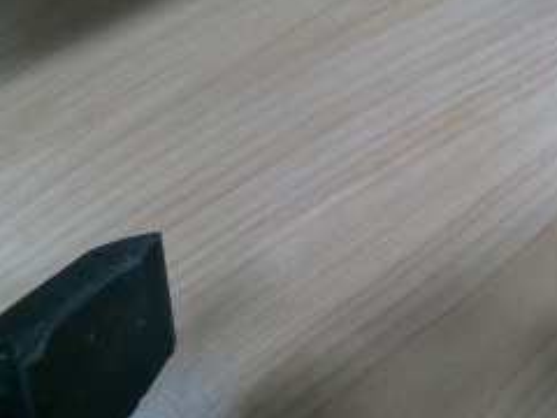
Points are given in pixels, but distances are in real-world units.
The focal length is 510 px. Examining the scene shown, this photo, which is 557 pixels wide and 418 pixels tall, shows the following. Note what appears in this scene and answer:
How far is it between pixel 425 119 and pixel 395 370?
7.9 centimetres

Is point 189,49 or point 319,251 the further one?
point 189,49

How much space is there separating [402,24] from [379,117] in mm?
48

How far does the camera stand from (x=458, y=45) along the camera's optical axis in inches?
6.69

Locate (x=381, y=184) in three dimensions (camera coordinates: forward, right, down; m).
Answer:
(0.142, 0.030, -0.007)

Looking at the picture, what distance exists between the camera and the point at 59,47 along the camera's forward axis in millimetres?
211

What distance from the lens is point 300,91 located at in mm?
171

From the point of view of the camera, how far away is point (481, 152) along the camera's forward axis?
0.463 ft

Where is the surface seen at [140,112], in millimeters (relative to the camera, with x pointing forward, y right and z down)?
(180, -45, -32)

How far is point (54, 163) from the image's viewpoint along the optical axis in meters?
0.173

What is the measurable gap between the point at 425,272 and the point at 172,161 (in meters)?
0.085

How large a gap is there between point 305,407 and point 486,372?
0.135 feet

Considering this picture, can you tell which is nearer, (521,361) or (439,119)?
(521,361)

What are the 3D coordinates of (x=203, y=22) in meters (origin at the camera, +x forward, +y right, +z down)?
(0.204, -0.028, -0.072)

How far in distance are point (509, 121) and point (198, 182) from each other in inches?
3.77

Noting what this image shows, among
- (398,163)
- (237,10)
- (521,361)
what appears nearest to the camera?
(521,361)

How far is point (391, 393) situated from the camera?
108 millimetres

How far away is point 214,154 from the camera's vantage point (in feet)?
0.530

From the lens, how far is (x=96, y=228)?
15.4 centimetres

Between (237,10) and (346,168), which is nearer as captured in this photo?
(346,168)

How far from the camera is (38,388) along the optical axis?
63 mm

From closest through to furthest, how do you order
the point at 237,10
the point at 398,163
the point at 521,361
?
the point at 521,361, the point at 398,163, the point at 237,10
